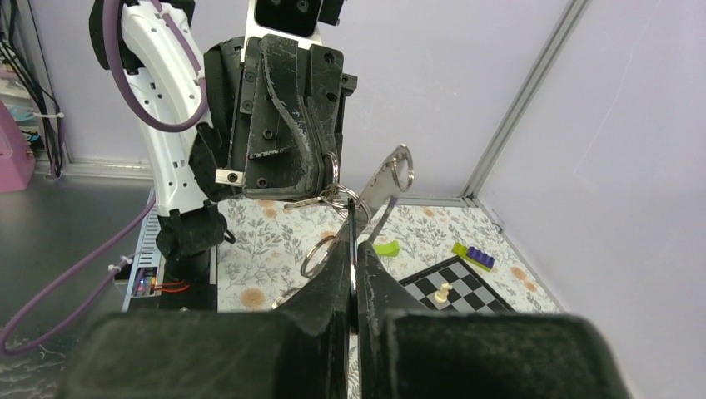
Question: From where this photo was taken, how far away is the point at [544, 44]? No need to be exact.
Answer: 84 centimetres

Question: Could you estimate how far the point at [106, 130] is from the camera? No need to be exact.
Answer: 71 centimetres

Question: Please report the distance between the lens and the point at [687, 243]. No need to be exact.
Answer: 60 centimetres

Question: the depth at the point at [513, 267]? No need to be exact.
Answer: 85 centimetres

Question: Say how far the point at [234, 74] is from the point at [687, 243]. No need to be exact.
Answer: 75 centimetres

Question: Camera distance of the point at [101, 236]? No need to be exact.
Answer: 61 centimetres

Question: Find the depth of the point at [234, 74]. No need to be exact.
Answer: 29 centimetres

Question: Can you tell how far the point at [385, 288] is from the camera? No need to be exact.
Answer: 9 centimetres

